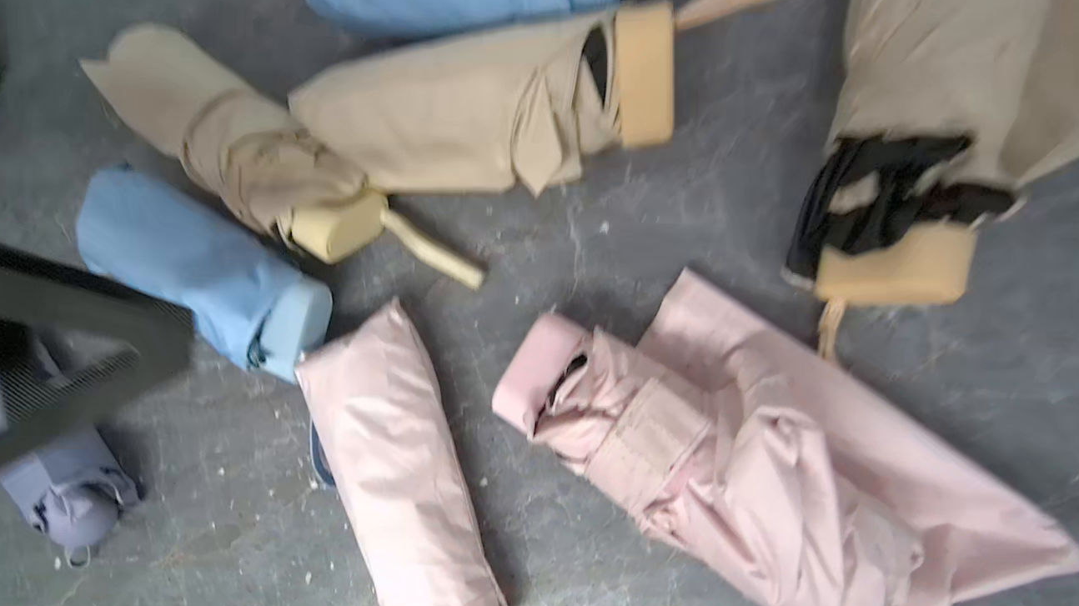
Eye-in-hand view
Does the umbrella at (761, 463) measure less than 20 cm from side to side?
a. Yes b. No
a

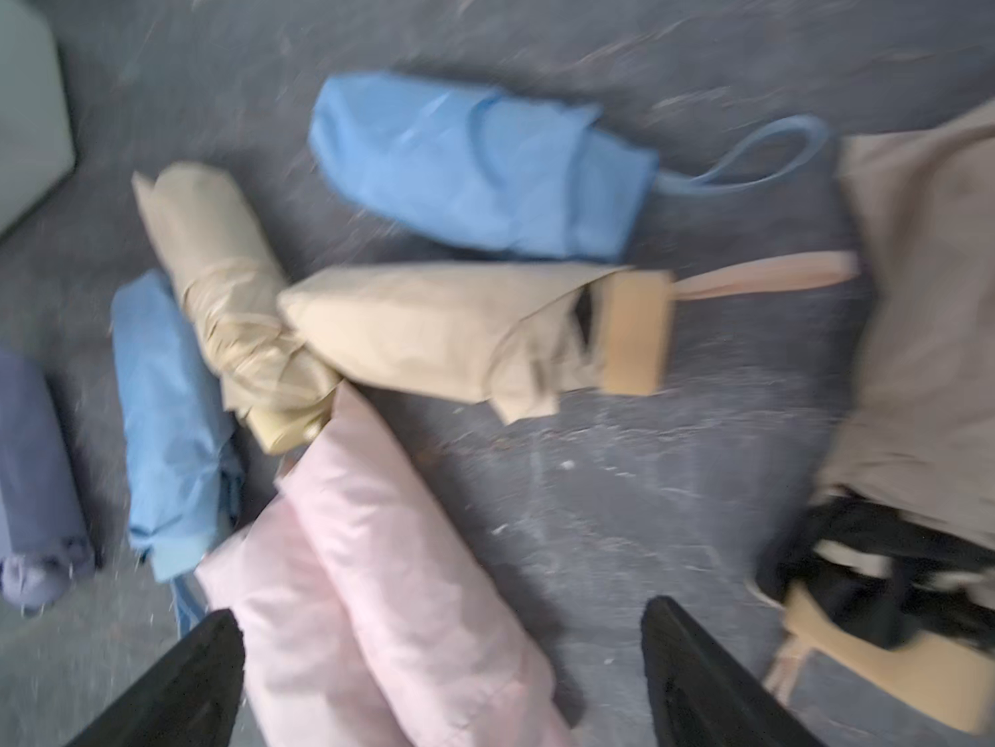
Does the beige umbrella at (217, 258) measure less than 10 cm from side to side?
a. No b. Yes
b

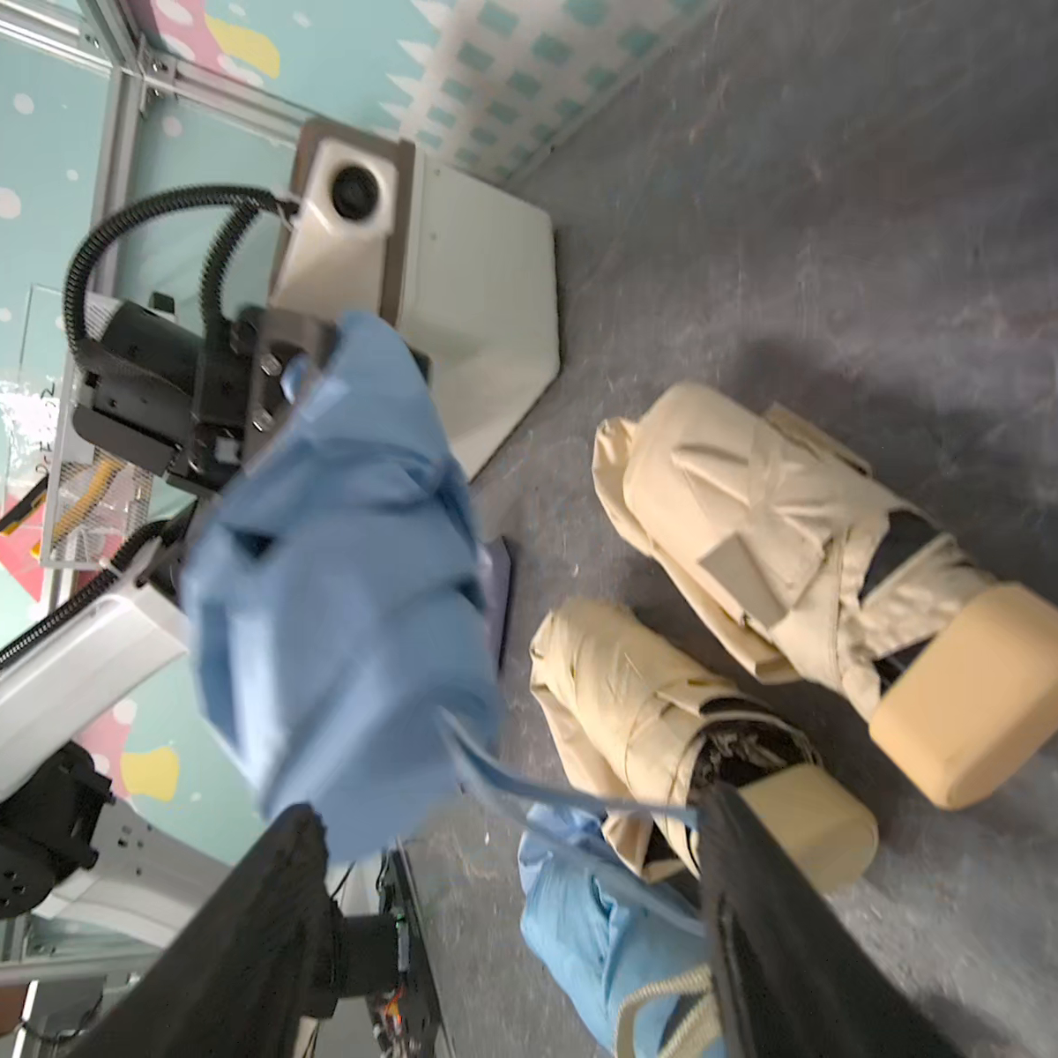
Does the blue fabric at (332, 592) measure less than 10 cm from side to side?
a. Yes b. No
a

